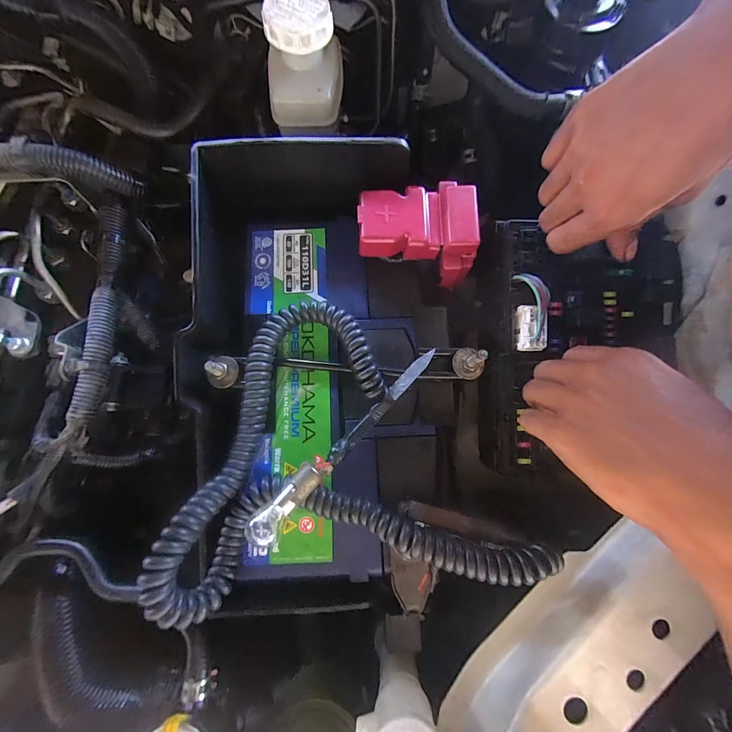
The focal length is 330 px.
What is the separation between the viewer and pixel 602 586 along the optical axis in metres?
0.219

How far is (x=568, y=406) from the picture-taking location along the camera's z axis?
0.194m

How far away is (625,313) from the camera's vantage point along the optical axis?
290 millimetres

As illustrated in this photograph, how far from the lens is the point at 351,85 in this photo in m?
0.384

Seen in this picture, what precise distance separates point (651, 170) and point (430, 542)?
0.853 ft

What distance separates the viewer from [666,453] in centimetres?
15.3

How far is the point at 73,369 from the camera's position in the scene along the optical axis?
0.264m

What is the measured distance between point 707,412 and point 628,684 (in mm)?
180

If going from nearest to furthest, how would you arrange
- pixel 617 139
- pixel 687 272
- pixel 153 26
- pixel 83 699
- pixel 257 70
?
pixel 617 139
pixel 83 699
pixel 687 272
pixel 257 70
pixel 153 26

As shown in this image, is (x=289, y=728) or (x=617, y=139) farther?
(x=289, y=728)

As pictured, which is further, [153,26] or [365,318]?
[153,26]

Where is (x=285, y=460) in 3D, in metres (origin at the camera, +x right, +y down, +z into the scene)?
(-0.064, 0.074, 0.261)

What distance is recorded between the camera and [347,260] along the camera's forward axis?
30.3cm

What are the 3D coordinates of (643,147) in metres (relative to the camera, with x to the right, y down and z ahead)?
(0.158, -0.124, 0.187)

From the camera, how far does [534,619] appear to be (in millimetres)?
231

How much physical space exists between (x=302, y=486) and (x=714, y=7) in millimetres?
349

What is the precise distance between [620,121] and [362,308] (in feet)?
0.664

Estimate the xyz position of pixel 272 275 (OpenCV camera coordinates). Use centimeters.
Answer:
(-8.3, -8.0, 29.4)

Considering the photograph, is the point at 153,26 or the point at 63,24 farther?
the point at 153,26

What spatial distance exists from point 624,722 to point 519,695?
60mm

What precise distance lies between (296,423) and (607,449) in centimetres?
20.4

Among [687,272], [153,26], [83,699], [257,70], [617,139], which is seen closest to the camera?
[617,139]

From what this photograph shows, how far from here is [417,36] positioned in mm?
380
